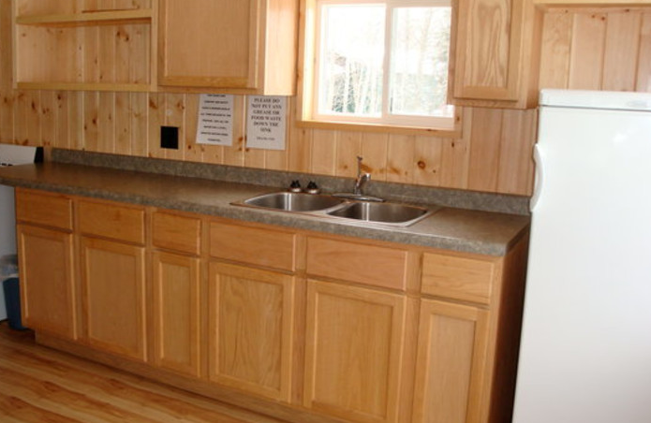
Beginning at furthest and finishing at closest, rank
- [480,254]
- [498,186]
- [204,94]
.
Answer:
[204,94] > [498,186] > [480,254]

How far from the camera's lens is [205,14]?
3.06m

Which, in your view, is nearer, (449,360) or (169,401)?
(449,360)

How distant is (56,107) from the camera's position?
157 inches

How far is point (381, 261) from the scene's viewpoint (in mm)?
2504

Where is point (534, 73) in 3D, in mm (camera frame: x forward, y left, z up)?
(2619, -786, 520)

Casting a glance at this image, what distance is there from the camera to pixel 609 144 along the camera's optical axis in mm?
2117

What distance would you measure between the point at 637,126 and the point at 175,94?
230 cm

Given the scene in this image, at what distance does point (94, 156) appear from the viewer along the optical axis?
390cm

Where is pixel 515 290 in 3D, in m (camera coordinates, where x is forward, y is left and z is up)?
(2.62, -0.71, -0.30)

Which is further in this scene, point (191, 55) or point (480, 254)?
point (191, 55)

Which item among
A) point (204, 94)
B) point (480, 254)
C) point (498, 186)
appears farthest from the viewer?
point (204, 94)

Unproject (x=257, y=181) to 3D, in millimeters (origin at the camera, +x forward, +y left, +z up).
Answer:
(3422, 339, 151)

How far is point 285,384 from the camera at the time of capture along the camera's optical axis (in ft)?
9.17

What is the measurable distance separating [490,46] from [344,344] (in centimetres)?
123

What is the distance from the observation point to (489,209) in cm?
290

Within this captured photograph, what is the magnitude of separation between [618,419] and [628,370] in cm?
17

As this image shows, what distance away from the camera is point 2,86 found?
4131 mm

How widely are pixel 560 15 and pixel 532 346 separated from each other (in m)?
1.27

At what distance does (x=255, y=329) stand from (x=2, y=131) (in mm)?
2391

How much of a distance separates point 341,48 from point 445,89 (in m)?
0.55

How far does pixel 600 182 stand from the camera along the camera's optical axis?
214 centimetres

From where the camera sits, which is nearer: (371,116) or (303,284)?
(303,284)
